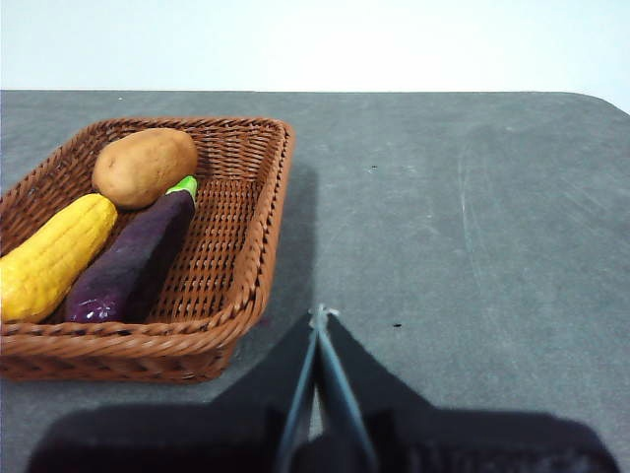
Question: i need the depth for point (503, 403)
[cm] Answer in JSON.
Answer: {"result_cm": 24.7}

Question: In this picture, how far from the camera is point (214, 216)? [cm] Answer in JSON.
Answer: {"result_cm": 38.6}

Question: In terms of distance to the camera, which is greater: point (335, 307) or point (165, 62)? Answer in JSON.
Answer: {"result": "point (165, 62)"}

Question: Point (419, 35) and point (556, 192): which of them is farther from the lens? Answer in JSON.
Answer: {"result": "point (419, 35)"}

Question: How much is the distance from point (335, 307) to point (214, 216)? [cm] Answer in JSON.
Answer: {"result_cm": 14.6}

